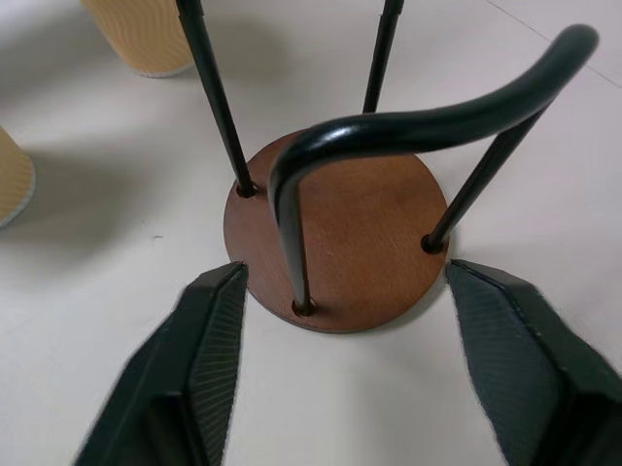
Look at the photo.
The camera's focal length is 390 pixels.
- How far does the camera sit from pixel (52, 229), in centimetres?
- About 19.3 cm.
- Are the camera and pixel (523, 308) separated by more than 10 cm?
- no
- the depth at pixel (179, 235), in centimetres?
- Pixel (179, 235) sits about 19.2 cm away.
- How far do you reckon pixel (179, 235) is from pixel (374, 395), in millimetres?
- About 118 mm.
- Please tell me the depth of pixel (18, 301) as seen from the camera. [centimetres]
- Roughly 17.9 cm.
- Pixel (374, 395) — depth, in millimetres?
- Pixel (374, 395) sits about 158 mm away.
